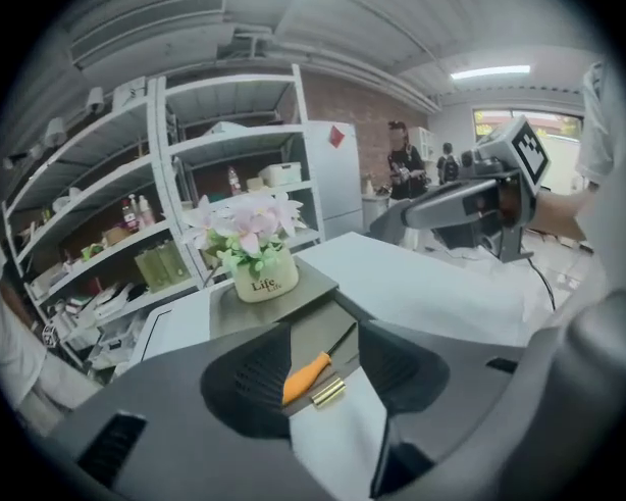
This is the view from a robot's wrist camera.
Operator: Camera-to-point at 365,116 range, in centimetres?
Robot: Estimated at 181.0 centimetres.
Operator: If I'm looking through this camera, how far away is the point at 307,385, in centimetres?
Robot: I'd estimate 14.6 centimetres.
Operator: Checking: how far is the point at 369,284 from my camera right now, in centimetres?
Robot: It's roughly 33.5 centimetres from the lens.
Operator: I need to know: is the screwdriver located at 306,377 over 10 centimetres from the camera?
Robot: Yes
Operator: Report the depth value at the point at 364,190. Use centimetres.
Robot: 217.7 centimetres from the camera.
Operator: What depth does the camera see the point at 390,287 at, in centimetres?
Robot: Looks like 31.0 centimetres.
